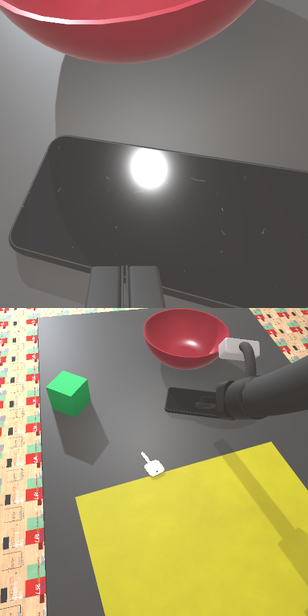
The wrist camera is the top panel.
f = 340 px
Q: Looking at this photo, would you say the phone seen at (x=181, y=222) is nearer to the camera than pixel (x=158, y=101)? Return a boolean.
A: true
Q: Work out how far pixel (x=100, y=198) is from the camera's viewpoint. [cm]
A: 16.6 cm
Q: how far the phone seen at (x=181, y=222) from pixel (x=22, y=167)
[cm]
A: 9.7 cm
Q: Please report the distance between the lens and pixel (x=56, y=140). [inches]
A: 7.4 in
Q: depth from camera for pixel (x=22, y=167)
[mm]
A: 190 mm
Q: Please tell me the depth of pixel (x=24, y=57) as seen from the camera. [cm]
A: 24.0 cm
